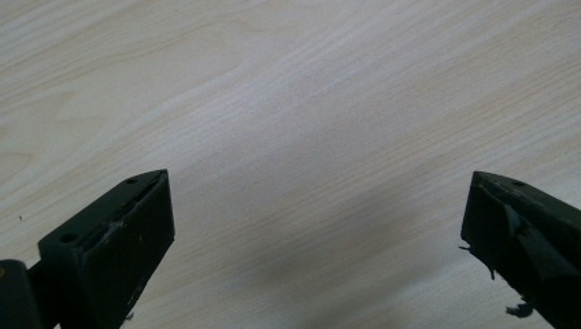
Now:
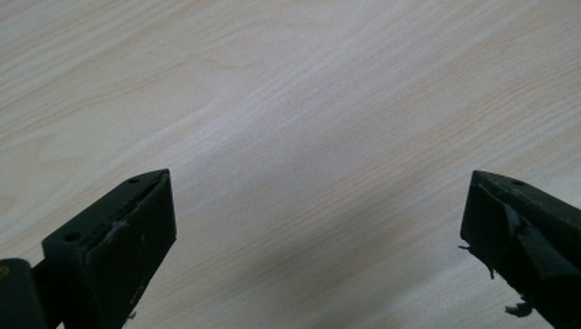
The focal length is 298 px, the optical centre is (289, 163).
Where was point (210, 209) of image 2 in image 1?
[234, 176]
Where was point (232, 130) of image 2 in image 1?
[260, 96]
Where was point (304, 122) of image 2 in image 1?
[337, 92]
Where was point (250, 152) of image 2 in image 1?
[278, 120]
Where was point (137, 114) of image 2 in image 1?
[161, 75]
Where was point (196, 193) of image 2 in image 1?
[220, 160]
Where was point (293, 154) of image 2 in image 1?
[324, 124]
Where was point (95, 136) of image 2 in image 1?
[116, 95]
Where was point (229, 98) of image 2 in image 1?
[258, 62]
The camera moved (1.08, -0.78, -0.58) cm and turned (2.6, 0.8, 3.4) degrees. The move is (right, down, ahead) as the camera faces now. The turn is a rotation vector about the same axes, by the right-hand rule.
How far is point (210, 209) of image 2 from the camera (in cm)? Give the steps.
In image 1: (234, 176)
Lens distortion: small
Corrected for the turn = (234, 176) rotated by (-2.6, -0.8, -3.4) degrees = (231, 193)
Parallax in x = 231 - 210 = 21 px
Pixels from centre = 231 - 289 = -58 px
Depth = (focal length * move right - pixels from centre * move ahead) / parallax = (298 * 1.08 - (-58) * (-0.58)) / 21 = (321.84 - 33.64) / 21 = 288.2 / 21 = 13.7 cm
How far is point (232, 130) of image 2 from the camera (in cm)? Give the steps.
In image 1: (260, 96)
Lens distortion: small
Corrected for the turn = (260, 96) rotated by (-2.6, -0.8, -3.4) degrees = (253, 112)
Parallax in x = 253 - 232 = 21 px
Pixels from centre = 253 - 289 = -36 px
Depth = (focal length * move right - pixels from centre * move ahead) / parallax = (298 * 1.08 - (-36) * (-0.58)) / 21 = (321.84 - 20.88) / 21 = 300.96 / 21 = 14.3 cm
